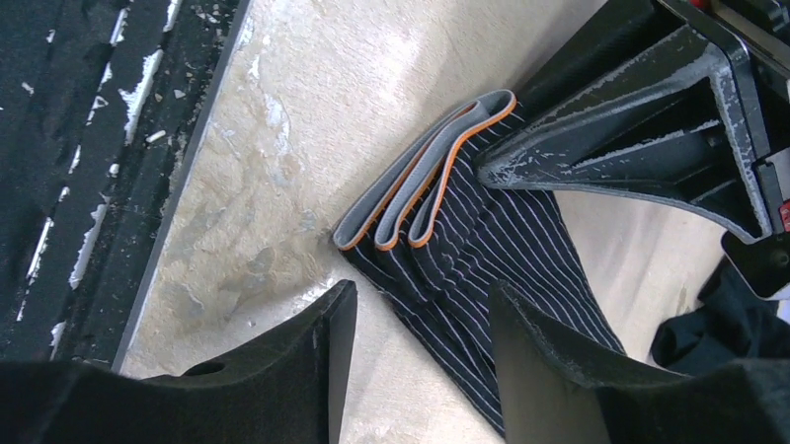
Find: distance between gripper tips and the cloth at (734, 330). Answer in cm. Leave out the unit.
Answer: 34
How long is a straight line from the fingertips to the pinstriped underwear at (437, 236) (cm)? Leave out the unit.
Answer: 2
